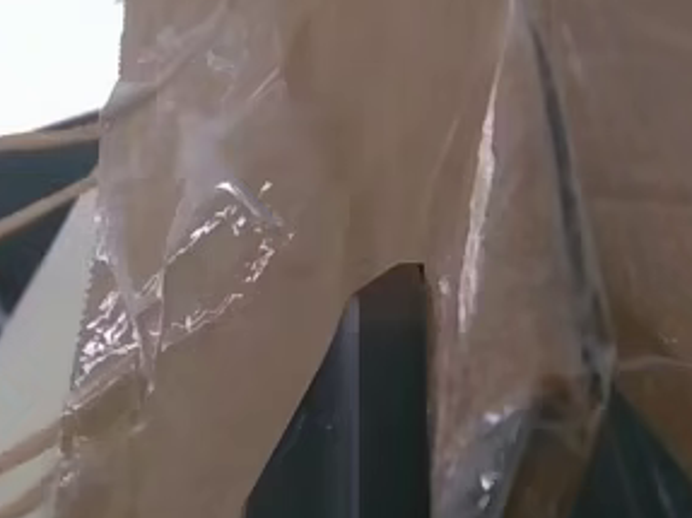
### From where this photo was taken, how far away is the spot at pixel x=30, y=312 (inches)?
13

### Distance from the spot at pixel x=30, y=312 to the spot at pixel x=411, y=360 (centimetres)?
28

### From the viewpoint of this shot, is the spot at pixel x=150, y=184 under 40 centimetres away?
yes

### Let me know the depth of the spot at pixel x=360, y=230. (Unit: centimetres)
13

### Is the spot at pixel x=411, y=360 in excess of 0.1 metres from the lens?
no

